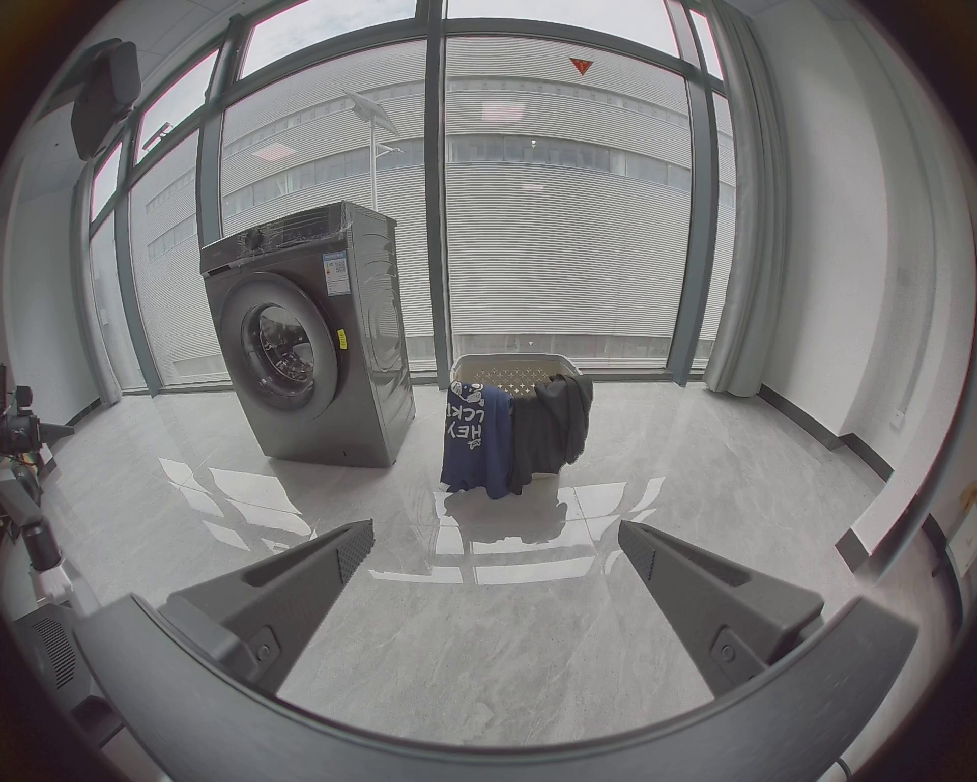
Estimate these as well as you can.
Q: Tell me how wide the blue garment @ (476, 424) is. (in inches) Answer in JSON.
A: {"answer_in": 7.1}
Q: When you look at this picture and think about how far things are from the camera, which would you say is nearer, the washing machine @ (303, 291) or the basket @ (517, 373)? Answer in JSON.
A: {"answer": "washing machine"}
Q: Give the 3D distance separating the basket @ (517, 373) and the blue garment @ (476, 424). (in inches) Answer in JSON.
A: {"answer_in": 12.3}
